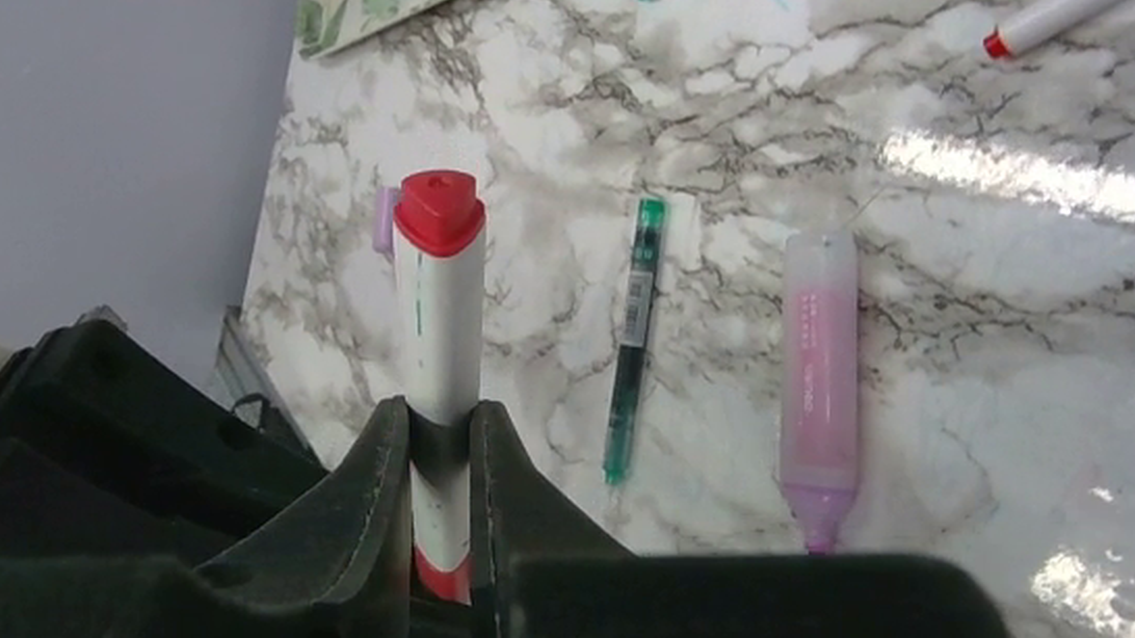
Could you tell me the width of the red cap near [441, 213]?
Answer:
approx. 1.2 cm
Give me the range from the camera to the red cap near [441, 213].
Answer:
approx. 11.3 cm
